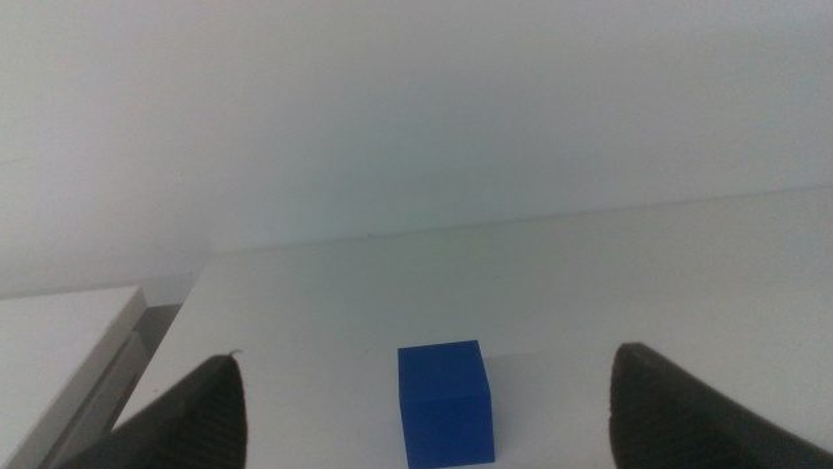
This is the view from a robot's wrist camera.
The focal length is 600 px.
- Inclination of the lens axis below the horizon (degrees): 24
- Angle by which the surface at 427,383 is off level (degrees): 1
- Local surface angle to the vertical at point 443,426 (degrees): 7
